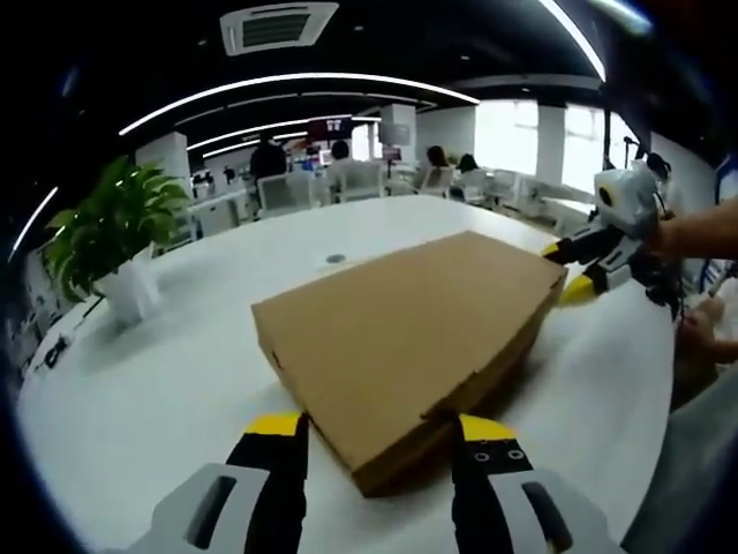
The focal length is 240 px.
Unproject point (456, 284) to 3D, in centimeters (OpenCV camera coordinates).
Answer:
(5.7, -1.5, 18.4)

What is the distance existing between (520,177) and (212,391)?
194.19 inches

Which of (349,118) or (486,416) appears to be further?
(349,118)

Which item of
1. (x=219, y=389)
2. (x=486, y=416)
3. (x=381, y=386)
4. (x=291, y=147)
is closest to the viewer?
(x=381, y=386)

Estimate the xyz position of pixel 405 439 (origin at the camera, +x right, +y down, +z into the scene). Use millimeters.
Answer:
(10, 57, 92)

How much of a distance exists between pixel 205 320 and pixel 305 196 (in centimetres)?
178.0

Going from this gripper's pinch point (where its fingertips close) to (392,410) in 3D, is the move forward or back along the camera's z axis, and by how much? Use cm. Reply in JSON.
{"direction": "back", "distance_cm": 2.5}

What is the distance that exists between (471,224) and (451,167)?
7.220 feet

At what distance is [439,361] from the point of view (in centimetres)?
12.1

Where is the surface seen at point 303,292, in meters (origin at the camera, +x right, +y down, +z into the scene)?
(-0.059, -0.008, 0.177)

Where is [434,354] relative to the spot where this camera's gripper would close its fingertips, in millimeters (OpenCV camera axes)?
(30, -23, 1)

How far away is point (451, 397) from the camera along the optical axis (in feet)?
0.354

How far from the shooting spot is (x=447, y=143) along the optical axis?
187.93 inches

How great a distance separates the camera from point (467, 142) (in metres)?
4.376

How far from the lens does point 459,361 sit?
12.0 cm

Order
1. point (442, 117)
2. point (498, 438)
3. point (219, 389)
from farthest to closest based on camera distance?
1. point (442, 117)
2. point (219, 389)
3. point (498, 438)

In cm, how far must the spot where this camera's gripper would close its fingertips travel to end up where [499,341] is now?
7.8

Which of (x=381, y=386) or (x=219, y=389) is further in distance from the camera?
(x=219, y=389)

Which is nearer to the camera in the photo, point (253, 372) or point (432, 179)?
point (253, 372)

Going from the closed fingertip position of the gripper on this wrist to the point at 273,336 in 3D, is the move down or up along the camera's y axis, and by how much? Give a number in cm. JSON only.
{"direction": "up", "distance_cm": 3.0}

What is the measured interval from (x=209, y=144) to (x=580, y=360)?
740.8 centimetres

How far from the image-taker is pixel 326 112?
15.366 feet

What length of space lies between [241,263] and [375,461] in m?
0.547

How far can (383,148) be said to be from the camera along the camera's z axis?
3021mm

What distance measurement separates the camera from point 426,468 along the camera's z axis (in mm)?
157

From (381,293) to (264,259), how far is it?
0.441m

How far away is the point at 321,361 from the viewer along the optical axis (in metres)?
0.123
